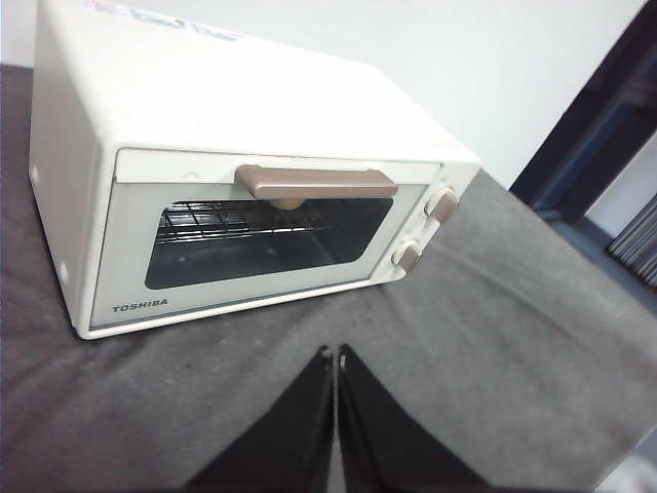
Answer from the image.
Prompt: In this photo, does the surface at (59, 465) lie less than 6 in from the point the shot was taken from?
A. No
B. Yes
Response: A

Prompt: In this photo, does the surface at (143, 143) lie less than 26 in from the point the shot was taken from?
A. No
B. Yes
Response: B

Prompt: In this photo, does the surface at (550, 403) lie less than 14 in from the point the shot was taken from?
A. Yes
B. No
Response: B

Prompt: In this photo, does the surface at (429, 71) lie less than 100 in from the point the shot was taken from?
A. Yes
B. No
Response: A

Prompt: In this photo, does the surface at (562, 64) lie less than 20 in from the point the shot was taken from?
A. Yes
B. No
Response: B

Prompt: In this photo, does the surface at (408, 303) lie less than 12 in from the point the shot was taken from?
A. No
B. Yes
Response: A

